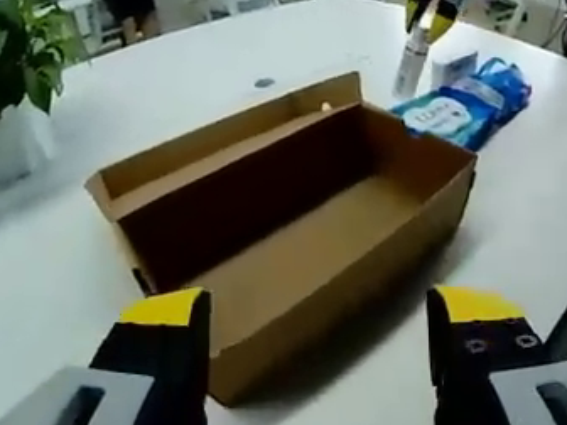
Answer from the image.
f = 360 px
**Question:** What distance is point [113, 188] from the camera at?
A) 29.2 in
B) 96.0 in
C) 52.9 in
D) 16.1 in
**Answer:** D)

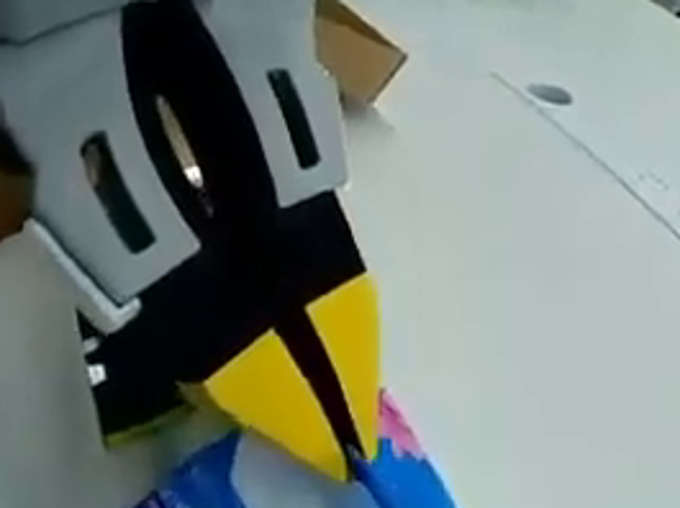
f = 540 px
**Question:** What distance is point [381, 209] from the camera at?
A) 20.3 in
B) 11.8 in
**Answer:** B)

